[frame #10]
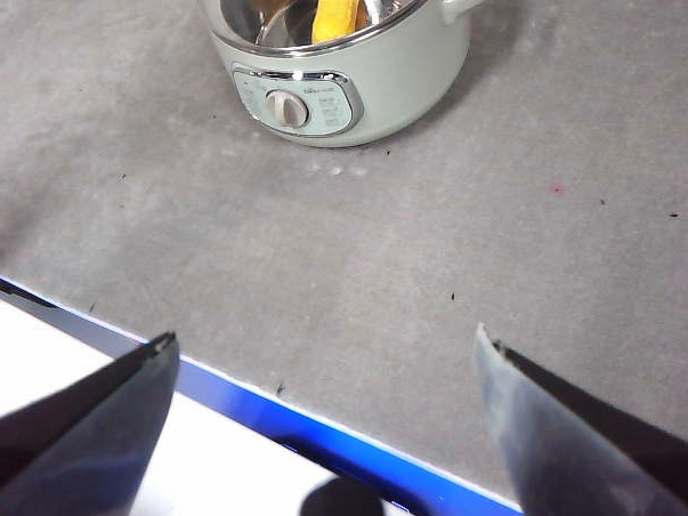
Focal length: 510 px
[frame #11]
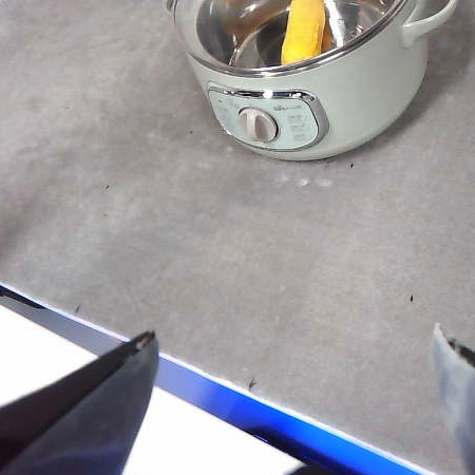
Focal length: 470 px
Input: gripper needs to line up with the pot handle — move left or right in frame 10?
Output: Right
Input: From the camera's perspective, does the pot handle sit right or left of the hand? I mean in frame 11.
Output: Right
